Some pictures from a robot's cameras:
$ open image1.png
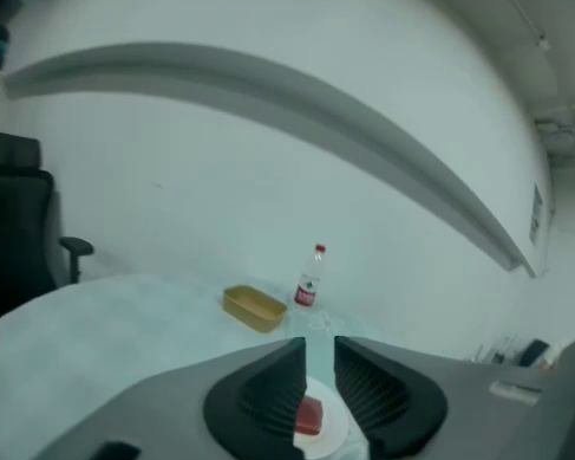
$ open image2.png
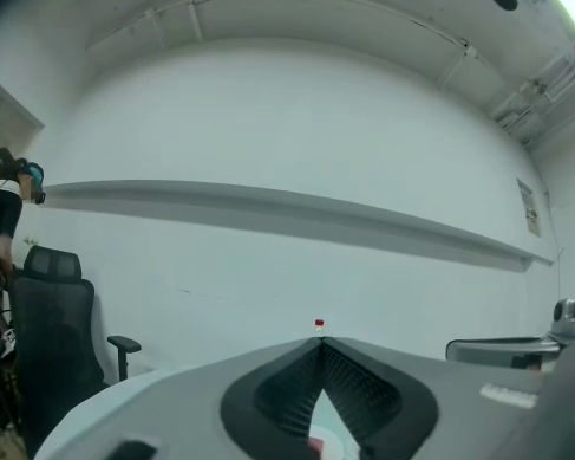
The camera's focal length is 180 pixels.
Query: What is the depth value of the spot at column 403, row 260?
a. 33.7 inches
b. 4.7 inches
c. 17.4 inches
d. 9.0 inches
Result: a
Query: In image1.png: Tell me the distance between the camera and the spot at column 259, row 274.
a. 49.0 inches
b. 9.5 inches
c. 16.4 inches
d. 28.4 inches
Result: d
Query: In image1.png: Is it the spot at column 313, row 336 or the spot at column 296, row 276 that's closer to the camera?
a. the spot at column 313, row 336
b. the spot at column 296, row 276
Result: a
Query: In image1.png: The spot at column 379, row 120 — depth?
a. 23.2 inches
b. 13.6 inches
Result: a
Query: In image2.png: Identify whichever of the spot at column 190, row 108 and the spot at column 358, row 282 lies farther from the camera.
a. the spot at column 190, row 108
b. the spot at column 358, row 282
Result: a
